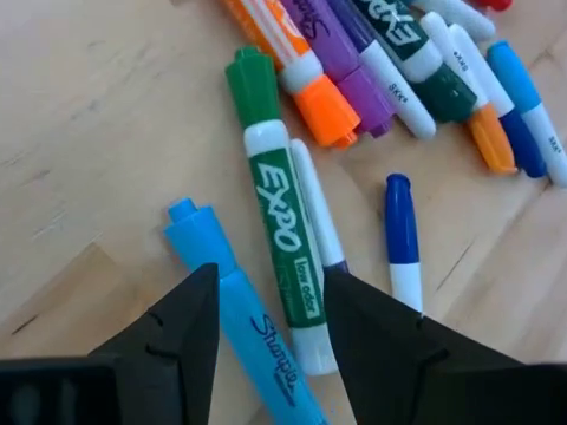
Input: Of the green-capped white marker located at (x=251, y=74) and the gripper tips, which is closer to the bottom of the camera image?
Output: the gripper tips
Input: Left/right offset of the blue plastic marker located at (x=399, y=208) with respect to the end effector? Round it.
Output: 6 cm to the right
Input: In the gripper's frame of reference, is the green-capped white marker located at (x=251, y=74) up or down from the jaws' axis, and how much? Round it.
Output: 6 cm up
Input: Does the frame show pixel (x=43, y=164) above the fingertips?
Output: yes
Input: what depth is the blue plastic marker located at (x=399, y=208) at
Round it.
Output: 16 cm
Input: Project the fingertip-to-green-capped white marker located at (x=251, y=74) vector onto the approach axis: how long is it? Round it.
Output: 5 cm
